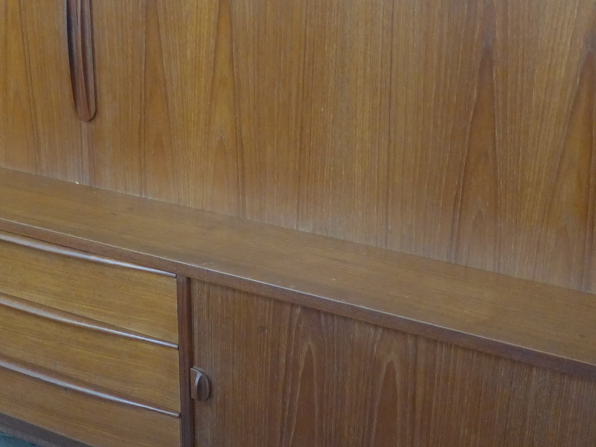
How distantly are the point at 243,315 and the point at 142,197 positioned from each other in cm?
39

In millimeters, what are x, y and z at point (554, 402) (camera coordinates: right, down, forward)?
(329, 230, 1385)

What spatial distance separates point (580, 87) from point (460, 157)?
0.20 metres

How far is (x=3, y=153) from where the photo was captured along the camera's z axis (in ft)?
6.68

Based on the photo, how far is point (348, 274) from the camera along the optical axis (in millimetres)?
1578

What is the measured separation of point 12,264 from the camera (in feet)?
6.06

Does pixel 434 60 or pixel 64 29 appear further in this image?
pixel 64 29

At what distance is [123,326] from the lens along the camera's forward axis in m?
1.75

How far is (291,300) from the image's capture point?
1541 mm

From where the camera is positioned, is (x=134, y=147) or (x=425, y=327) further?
(x=134, y=147)

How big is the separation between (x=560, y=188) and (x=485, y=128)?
0.13m

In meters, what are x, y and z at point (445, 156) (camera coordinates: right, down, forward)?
(0.21, -0.10, 1.57)

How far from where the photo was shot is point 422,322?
144 centimetres

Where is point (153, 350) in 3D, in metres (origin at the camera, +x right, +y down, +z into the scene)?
(-0.24, 0.21, 1.72)

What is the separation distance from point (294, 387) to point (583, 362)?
0.45 metres

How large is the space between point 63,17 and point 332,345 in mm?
766

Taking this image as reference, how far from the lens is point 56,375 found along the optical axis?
6.14ft

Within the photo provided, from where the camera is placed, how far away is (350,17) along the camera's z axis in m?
1.57

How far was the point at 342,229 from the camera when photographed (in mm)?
1698

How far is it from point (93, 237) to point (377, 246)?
0.46 m
